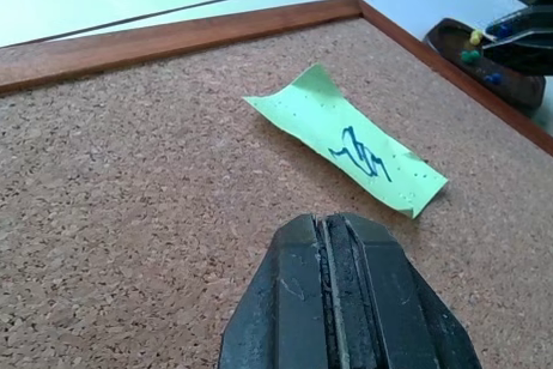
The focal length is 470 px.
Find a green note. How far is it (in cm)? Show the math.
Pixel: (310, 108)
Endpoints: (287, 86), (424, 206)
Size in pixels = √((424 - 287)² + (206 - 86)²) = 182 px
True size ≈ 7.8 cm
Depth = focal length × true size / size in pixels = 470 × 7.8 / 182 = 20.1 cm
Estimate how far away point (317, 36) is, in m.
0.259
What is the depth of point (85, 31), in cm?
20.0
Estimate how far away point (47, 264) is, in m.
0.114
